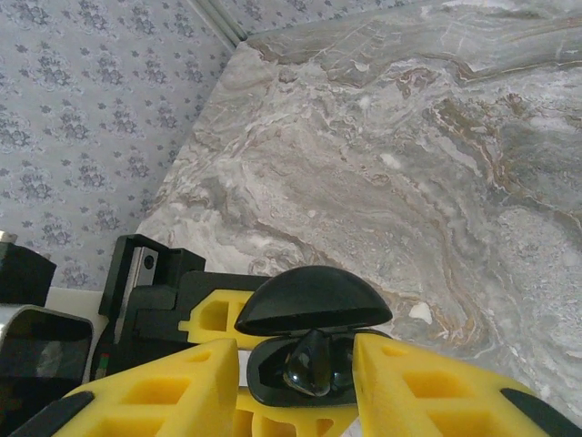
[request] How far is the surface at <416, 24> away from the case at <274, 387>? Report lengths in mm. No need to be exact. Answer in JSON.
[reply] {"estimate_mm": 535}
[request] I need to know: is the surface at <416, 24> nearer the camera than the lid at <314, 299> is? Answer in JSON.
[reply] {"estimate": false}
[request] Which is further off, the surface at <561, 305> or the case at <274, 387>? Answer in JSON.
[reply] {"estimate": "surface at <561, 305>"}
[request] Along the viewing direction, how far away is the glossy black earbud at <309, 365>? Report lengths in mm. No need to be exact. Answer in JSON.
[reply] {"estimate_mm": 92}
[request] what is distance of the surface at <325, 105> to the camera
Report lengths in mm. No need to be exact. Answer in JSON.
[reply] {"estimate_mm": 523}
